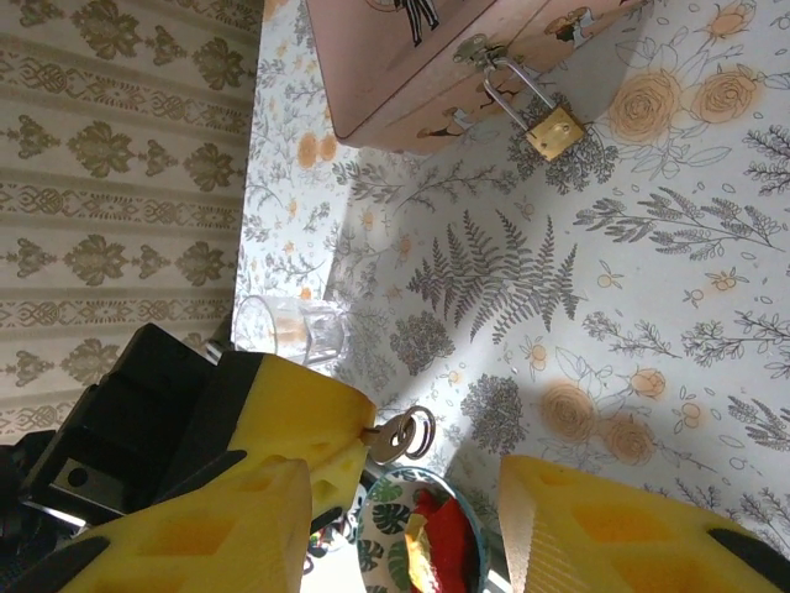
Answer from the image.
**Question:** gripper to the pink box at x=420, y=63: go left or go right?
(A) left (B) right
**Answer:** (B) right

**Question:** how much to move the arm left or right and up or down so it lines up with the small brass padlock at x=554, y=130
(A) right by 9.9 cm and down by 3.9 cm (B) left by 9.9 cm and down by 3.9 cm (C) left by 9.9 cm and up by 3.9 cm (D) right by 9.9 cm and up by 3.9 cm
**Answer:** (D) right by 9.9 cm and up by 3.9 cm

**Question:** Measured only along the gripper's pointing direction, how far away from the fingertips is the small brass padlock at x=554, y=130?
(A) 3.4 cm (B) 6.6 cm (C) 12.7 cm (D) 24.6 cm
**Answer:** (D) 24.6 cm

**Question:** Current distance from fingertips to the key at x=395, y=433?
(A) 4.2 cm (B) 6.8 cm (C) 10.9 cm (D) 2.6 cm
**Answer:** (A) 4.2 cm

**Question:** Robot, how far forward along the gripper's pointing direction is the pink box at x=420, y=63 from your fingertips?
(A) 25.7 cm (B) 37.5 cm
**Answer:** (A) 25.7 cm

**Question:** Say whether I should move up or down, in my camera's view, to point at the pink box at x=420, y=63.
(A) up (B) down
**Answer:** (A) up

